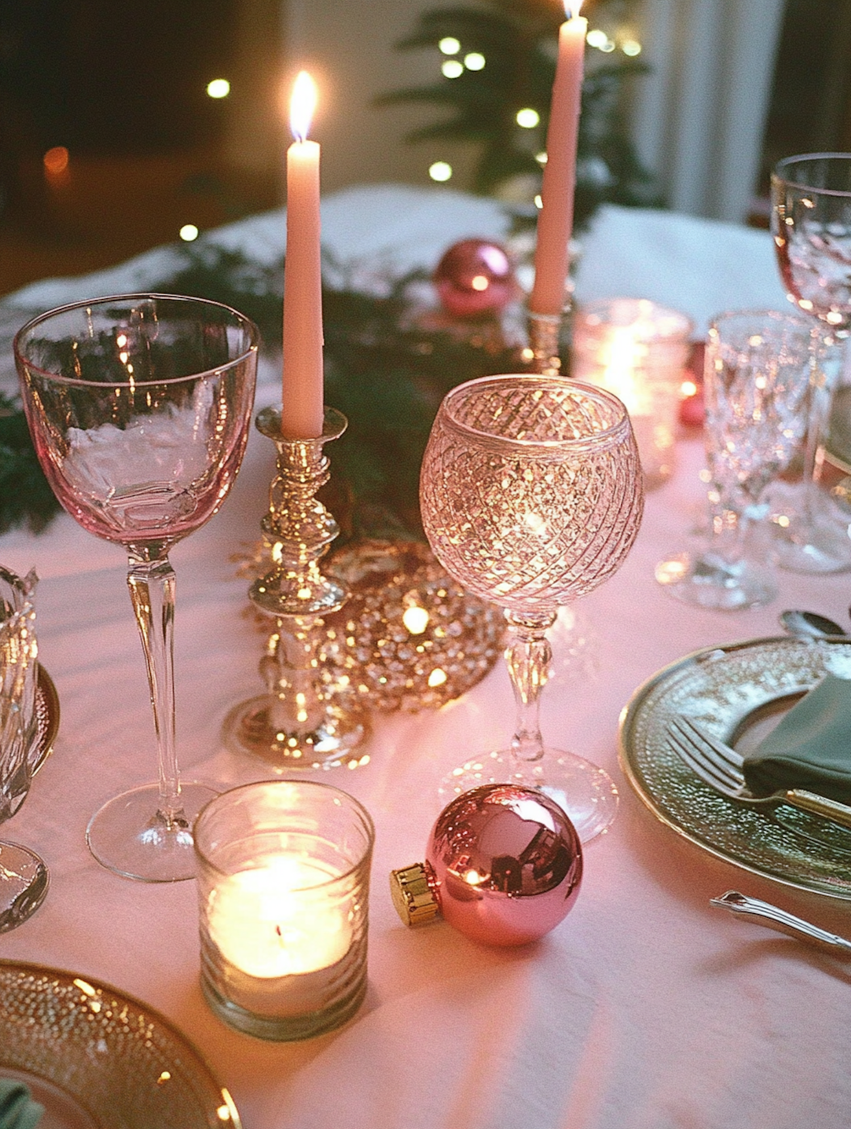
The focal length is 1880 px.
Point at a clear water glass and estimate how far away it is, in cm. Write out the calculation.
Position in the image: (746, 451)
Endpoints: (712, 607), (773, 313)
Size in the image = sqrt((773 - 712)^2 + (607 - 313)^2) = 300 px
Physical size: about 13.8 cm
Depth = focal length * physical size / size in the image = 1880 * 13.8 / 300 = 86.5 cm
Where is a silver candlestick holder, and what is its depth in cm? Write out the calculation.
Position in the image: (296, 618)
Endpoints: (279, 411), (293, 766)
Size in the image = sqrt((293 - 279)^2 + (766 - 411)^2) = 355 px
Physical size: about 14.0 cm
Depth = focal length * physical size / size in the image = 1880 * 14.0 / 355 = 74.1 cm
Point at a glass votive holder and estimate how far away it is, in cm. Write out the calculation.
Position in the image: (283, 906)
Endpoints: (283, 1040), (285, 780)
Size in the image = sqrt((285 - 283)^2 + (1040 - 780)^2) = 260 px
Physical size: about 8.4 cm
Depth = focal length * physical size / size in the image = 1880 * 8.4 / 260 = 60.7 cm
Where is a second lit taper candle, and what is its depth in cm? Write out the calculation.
Position in the image: (300, 274)
Endpoints: (300, 437), (304, 71)
Size in the image = sqrt((304 - 300)^2 + (437 - 71)^2) = 366 px
Physical size: about 13.5 cm
Depth = focal length * physical size / size in the image = 1880 * 13.5 / 366 = 69.3 cm
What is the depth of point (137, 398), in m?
0.637
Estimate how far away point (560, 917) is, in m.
0.646
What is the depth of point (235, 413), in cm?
65.4
